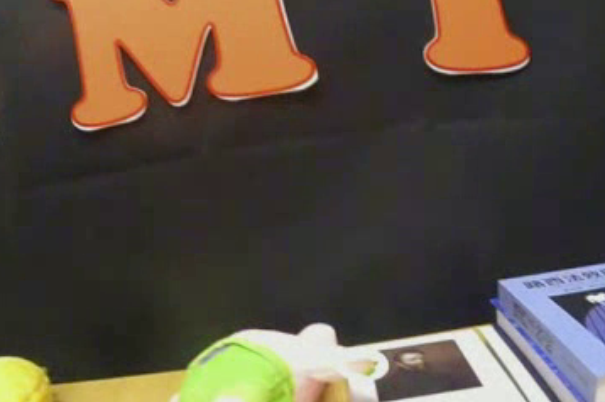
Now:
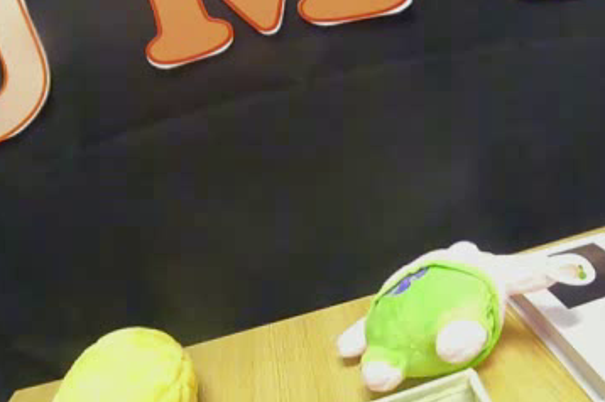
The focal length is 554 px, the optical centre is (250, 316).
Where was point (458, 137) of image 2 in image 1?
[353, 216]
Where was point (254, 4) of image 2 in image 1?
[167, 76]
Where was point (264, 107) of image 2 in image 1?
[169, 172]
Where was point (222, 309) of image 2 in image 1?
[115, 353]
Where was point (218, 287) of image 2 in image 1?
[113, 333]
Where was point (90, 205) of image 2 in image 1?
[14, 243]
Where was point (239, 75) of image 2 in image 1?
[153, 140]
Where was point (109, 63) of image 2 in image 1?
[48, 115]
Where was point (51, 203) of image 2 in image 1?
out of view
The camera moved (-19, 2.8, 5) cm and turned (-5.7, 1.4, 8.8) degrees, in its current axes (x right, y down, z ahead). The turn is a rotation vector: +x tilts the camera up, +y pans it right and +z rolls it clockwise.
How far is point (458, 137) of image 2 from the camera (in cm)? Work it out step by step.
Match in image 1: (353, 216)
Lens distortion: too large to triangulate
Estimated depth ≈ 68.4 cm
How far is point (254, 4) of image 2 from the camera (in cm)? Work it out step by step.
Match in image 1: (167, 76)
Lens distortion: too large to triangulate
Estimated depth ≈ 60.4 cm
